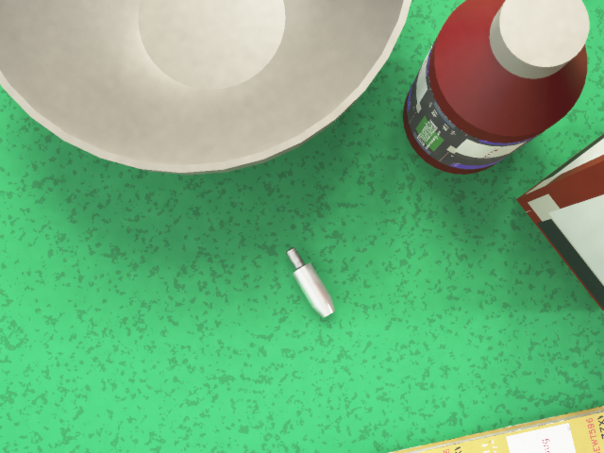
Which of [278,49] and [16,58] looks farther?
[278,49]

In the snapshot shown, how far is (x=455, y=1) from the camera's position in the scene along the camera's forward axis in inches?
14.58

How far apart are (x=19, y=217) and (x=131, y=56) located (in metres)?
0.099

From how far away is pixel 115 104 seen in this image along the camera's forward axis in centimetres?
34.4

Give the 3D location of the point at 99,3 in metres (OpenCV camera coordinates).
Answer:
(-0.102, -0.112, 0.359)

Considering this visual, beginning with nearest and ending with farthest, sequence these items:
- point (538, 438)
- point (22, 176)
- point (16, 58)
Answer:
1. point (16, 58)
2. point (538, 438)
3. point (22, 176)

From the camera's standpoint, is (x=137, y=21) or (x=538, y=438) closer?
(x=538, y=438)

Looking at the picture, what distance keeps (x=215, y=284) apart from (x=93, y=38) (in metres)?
0.136

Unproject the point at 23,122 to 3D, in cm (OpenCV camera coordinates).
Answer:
(-14.2, -5.3, 36.5)

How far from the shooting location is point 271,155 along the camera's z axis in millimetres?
281

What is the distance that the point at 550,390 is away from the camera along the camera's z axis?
35.2cm

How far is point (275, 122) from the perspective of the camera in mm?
341

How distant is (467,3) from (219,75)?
0.450 feet

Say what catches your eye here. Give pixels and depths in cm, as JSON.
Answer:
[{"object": "bottle", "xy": [495, 80], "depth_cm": 25.7}]

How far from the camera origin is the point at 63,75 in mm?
332

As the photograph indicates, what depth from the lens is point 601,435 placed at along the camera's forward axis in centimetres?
33.8

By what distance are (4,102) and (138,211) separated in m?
0.090

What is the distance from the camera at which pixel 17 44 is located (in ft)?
1.030
